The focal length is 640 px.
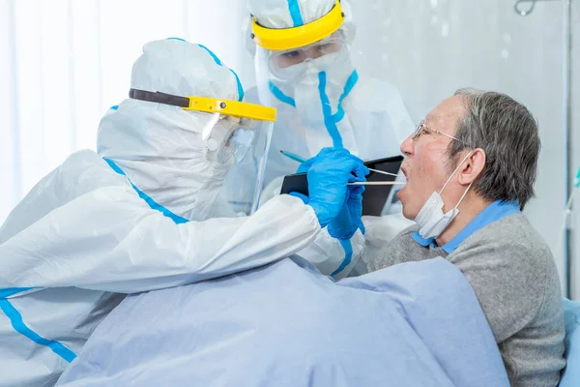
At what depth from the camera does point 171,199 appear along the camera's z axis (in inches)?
57.5

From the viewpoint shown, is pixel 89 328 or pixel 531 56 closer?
pixel 89 328

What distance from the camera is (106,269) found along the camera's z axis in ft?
4.15

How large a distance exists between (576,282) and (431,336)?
1801 mm

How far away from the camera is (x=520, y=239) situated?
124 centimetres

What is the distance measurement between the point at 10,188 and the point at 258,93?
1.20 metres

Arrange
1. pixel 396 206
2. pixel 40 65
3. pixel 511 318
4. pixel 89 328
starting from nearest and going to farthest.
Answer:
pixel 511 318
pixel 89 328
pixel 396 206
pixel 40 65

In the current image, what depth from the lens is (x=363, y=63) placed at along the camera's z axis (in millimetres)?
2812

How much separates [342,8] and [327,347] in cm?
127

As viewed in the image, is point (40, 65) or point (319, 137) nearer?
point (319, 137)

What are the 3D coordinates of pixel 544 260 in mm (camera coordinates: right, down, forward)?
(486, 128, 1221)

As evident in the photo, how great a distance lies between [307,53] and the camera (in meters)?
2.02

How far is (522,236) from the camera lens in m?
1.25

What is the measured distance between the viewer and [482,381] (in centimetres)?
117

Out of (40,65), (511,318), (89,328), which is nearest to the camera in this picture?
(511,318)

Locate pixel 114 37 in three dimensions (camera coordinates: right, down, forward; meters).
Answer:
(-0.74, -0.66, 2.69)

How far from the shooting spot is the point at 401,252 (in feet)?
5.16

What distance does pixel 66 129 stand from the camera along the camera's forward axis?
2680mm

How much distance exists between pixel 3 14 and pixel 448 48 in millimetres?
1908

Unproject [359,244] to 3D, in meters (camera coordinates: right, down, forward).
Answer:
(0.20, 0.15, 1.83)

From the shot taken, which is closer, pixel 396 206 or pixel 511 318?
pixel 511 318

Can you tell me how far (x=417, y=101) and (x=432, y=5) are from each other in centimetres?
44

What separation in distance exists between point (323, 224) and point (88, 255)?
20.5 inches
